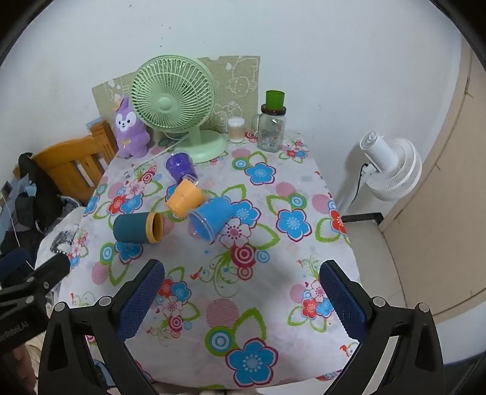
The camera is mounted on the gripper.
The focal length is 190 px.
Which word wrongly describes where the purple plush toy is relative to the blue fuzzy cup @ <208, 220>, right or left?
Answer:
right
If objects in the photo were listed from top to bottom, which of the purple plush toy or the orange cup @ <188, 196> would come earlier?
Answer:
the purple plush toy
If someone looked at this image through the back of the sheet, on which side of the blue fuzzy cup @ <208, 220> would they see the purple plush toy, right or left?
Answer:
right
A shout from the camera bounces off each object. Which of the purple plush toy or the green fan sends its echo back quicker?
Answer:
the green fan
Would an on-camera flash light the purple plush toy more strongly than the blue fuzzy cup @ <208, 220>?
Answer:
no
